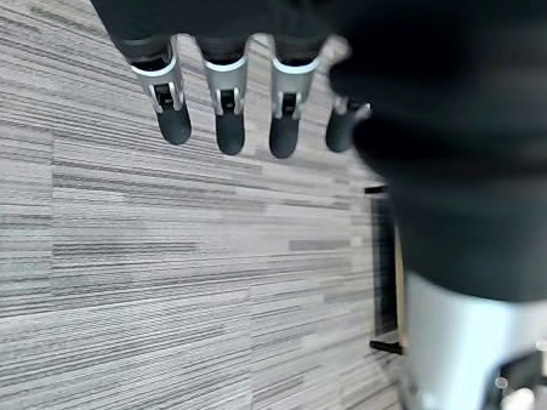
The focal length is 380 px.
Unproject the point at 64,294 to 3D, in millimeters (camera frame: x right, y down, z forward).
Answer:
(-336, 145, 625)

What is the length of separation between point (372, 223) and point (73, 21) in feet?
3.41

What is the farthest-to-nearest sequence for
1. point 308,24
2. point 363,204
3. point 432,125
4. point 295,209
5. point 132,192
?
point 363,204
point 295,209
point 132,192
point 308,24
point 432,125

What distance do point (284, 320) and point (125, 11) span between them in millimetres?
969

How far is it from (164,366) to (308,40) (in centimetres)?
77.8

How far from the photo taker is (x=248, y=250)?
2.995 feet

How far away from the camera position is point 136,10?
0.267 feet

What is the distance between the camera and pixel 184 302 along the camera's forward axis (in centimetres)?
78.4

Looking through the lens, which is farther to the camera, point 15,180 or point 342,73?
point 15,180

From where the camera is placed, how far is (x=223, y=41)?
106 millimetres

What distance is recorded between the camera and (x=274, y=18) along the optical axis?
7.9 cm

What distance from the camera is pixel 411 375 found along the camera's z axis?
0.06 meters

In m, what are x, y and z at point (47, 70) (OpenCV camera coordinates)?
(-0.357, -0.213, 0.620)

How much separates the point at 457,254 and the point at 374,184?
4.415 ft

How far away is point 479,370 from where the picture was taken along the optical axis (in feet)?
0.17

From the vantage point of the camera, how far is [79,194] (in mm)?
647

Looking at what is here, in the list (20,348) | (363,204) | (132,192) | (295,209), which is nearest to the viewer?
(20,348)

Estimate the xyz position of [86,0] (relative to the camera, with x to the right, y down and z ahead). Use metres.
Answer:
(-0.319, -0.350, 0.668)

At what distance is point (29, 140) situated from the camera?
59.8 cm

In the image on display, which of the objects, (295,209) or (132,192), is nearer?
(132,192)

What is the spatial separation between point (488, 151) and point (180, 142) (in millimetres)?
144

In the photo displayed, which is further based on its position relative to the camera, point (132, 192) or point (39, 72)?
point (132, 192)

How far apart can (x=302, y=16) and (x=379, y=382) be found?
1445 mm
